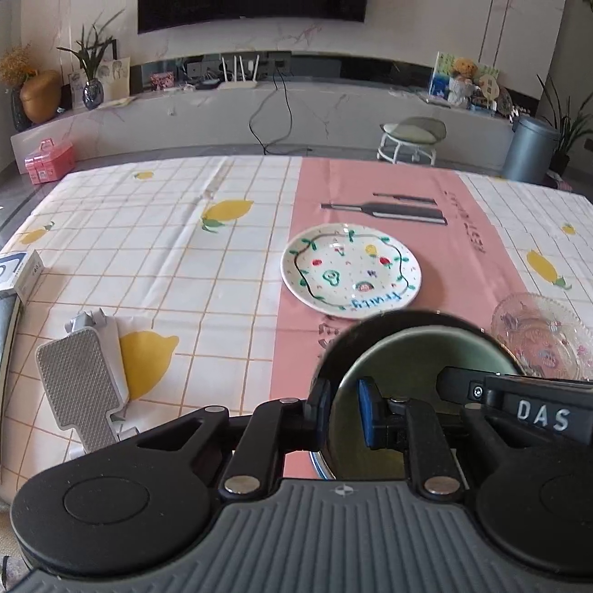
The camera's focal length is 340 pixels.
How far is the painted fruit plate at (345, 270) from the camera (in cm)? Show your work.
Actual span ≈ 14.4 cm
Edges: (281, 261), (420, 281)
Span in the image = √((420 - 281)² + (281 - 261)²) = 140 px
Distance = focal length × actual span / span in the image = 340 × 14.4 / 140 = 35.0 cm
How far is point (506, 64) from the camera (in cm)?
145.6
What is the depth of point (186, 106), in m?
1.376
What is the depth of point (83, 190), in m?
0.449
